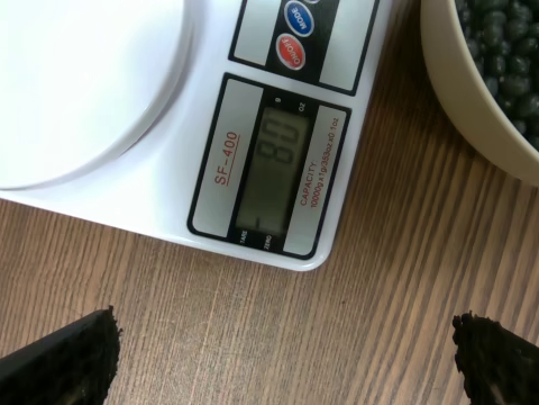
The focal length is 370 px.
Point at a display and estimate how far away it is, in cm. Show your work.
Pixel: (266, 203)
Edges: (259, 230), (289, 113)
Size in pixels = sqrt((289 - 259)**2 + (230 - 113)**2) = 121 px
Physical size ~ 5.1 cm
Depth = focal length * physical size / size in pixels = 370 * 5.1 / 121 = 15.6 cm
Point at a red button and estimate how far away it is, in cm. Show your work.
Pixel: (289, 46)
Edges: (290, 35), (290, 69)
Size in pixels = 69 - 35 = 34 px
Physical size ~ 1.4 cm
Depth = focal length * physical size / size in pixels = 370 * 1.4 / 34 = 15.2 cm
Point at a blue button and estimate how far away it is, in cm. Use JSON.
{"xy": [299, 17], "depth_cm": 15.1}
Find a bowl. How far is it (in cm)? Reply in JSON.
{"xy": [481, 122], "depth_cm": 12.3}
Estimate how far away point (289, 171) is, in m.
0.155
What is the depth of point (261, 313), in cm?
17.5
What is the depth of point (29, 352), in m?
0.069
